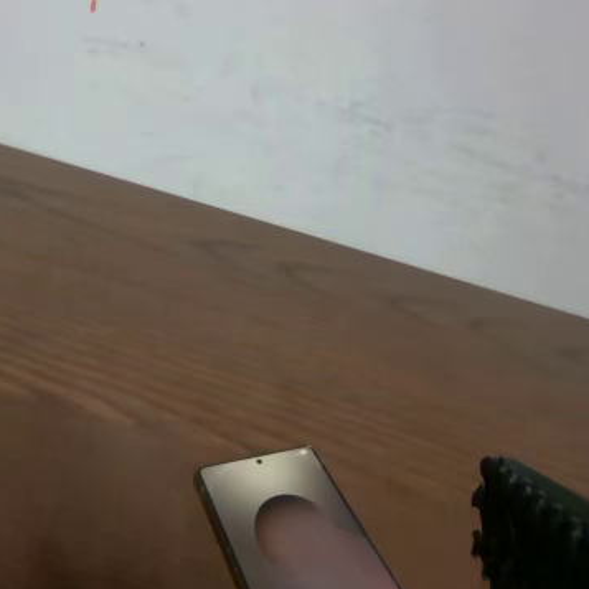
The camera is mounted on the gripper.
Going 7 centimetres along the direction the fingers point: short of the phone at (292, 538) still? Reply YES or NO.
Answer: YES
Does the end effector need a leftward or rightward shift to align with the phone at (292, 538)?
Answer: Right
